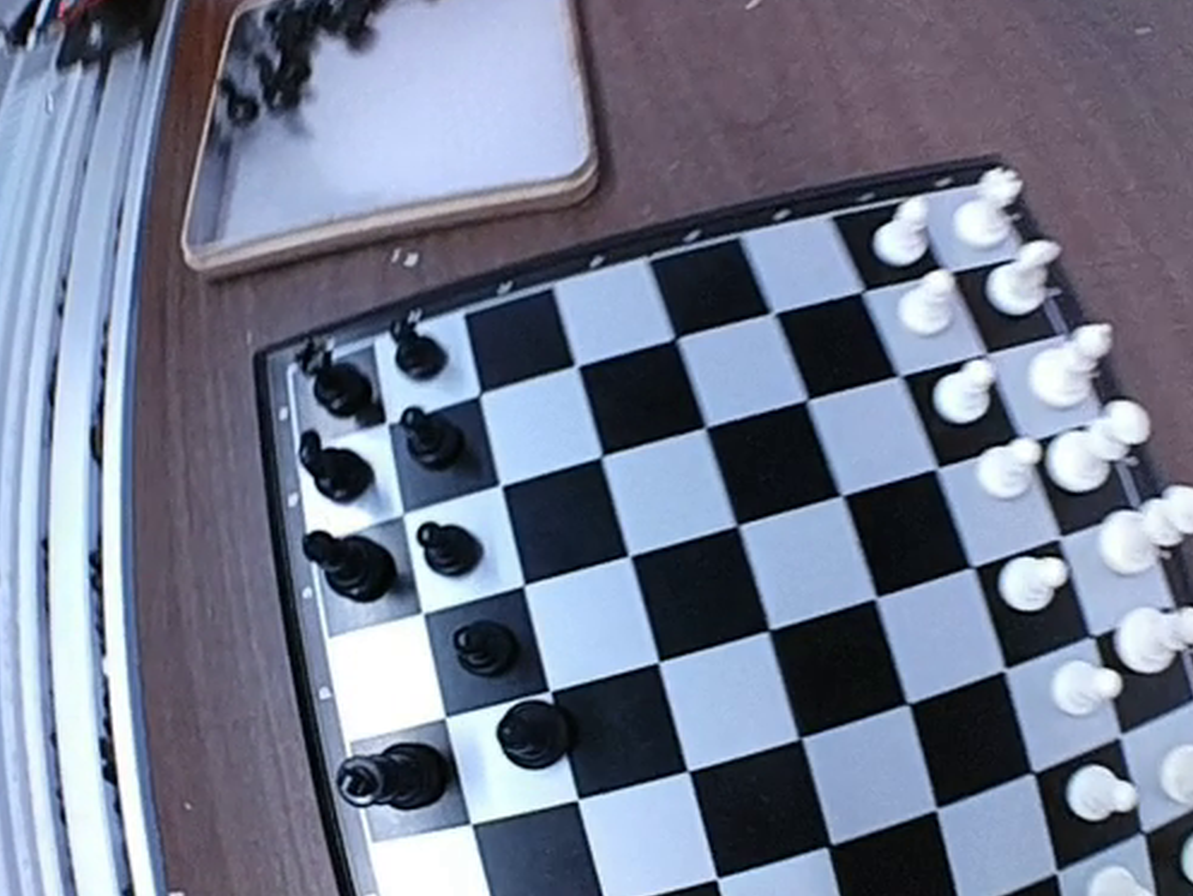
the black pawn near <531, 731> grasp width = 2.0 cm
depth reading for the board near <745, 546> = 23.1 cm
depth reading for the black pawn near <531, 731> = 21.7 cm
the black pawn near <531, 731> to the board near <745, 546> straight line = 7.9 cm
